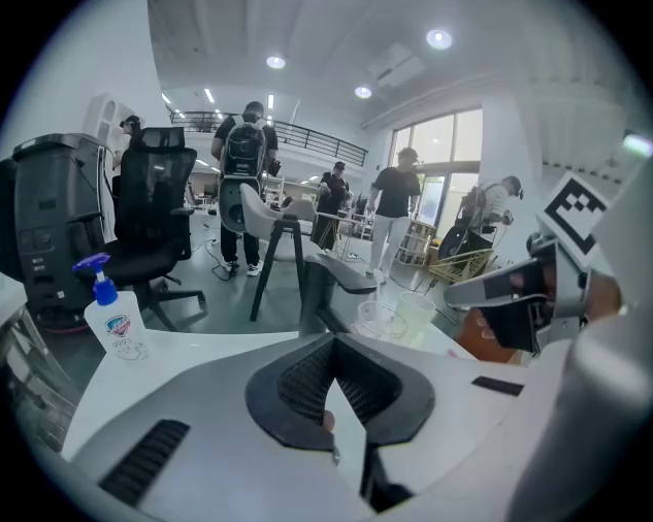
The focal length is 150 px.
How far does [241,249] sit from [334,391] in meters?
2.172

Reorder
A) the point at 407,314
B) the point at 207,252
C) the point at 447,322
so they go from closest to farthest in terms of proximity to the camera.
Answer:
the point at 407,314
the point at 447,322
the point at 207,252

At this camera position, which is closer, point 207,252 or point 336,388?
point 336,388

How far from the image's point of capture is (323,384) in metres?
0.088

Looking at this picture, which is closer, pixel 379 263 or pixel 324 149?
pixel 379 263

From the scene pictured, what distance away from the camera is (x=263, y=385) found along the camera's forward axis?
0.052 meters

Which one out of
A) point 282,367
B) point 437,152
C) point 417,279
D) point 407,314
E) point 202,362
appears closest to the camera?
point 282,367

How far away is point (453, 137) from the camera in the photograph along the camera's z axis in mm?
2739

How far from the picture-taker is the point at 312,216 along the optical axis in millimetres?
1760

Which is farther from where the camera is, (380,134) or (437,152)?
(380,134)

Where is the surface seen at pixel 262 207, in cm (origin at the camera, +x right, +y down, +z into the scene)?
(-41.5, -34.3, 94.1)

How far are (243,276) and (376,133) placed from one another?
275.51 inches

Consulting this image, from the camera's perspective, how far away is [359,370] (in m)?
0.076

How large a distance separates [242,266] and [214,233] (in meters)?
1.556

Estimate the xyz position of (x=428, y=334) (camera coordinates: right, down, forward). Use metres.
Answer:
(0.249, 0.182, 0.319)

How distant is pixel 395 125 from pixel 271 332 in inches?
271.05

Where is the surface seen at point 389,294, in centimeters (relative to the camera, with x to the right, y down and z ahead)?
(65.8, 35.4, 154.3)

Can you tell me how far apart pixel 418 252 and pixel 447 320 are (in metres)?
1.884

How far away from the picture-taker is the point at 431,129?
3.268m

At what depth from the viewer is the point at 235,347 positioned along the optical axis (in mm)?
214

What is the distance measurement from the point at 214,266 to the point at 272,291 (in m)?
0.750

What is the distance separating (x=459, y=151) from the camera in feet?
8.829

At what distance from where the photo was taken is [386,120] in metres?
4.236
